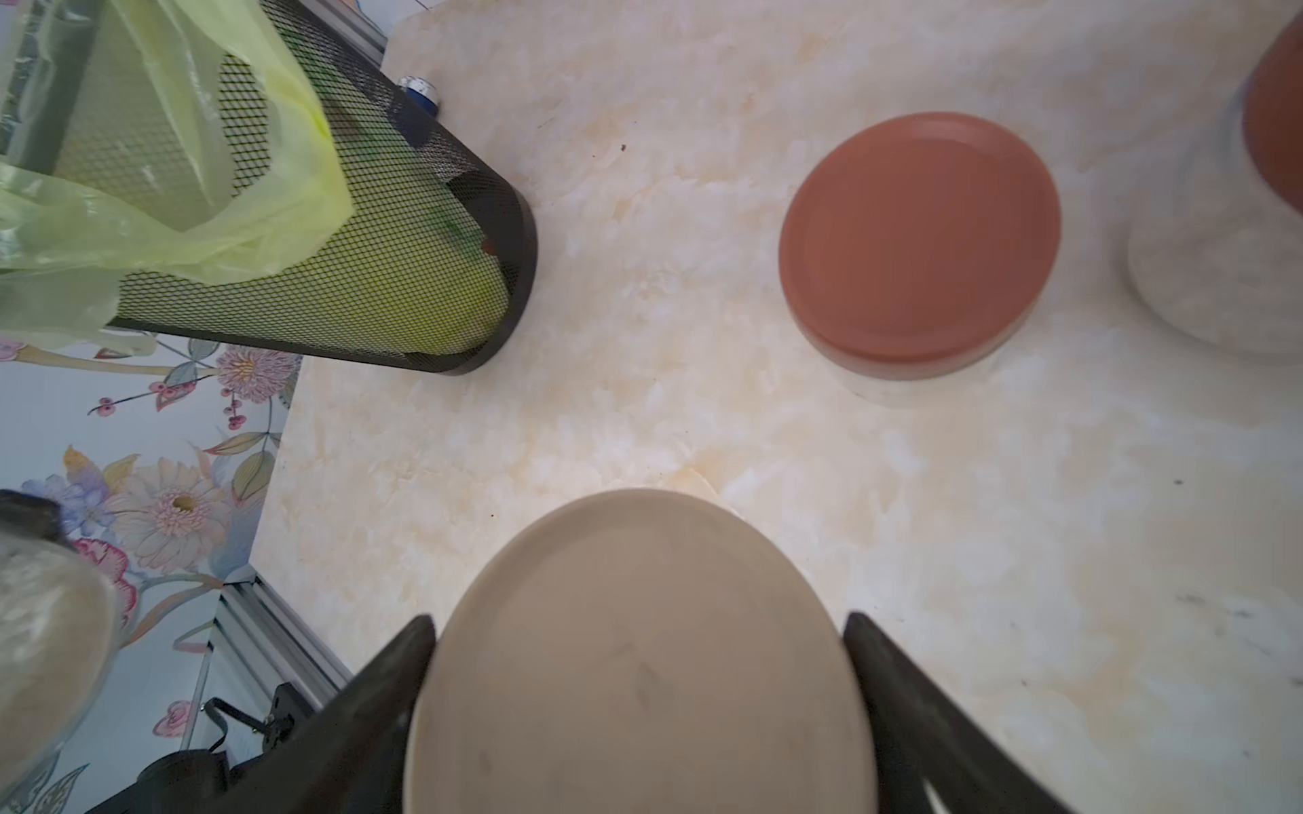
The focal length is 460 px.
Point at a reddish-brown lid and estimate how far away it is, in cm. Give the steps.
Location: (916, 241)
Opposite edges: (822, 160), (1016, 329)
Size in pixels = sqrt((1016 - 822)**2 + (329 - 160)**2) = 257 px
Physical size ~ 8.1 cm
Depth = focal length * physical size / size in pixels = 460 * 8.1 / 257 = 14.5 cm
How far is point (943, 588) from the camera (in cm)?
22.2
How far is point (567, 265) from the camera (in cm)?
38.4
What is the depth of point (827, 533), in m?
0.252
